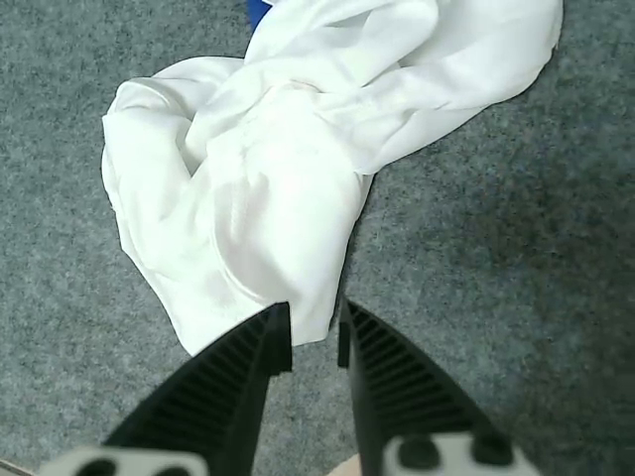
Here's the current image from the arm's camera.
Q: Estimate how far from the lens pixel (590, 184) is.
A: 22 cm
Q: what depth is the white shirt near (249, 189) at
A: 21 cm
Q: What distance is pixel (174, 309) from the camera at?
A: 23 cm
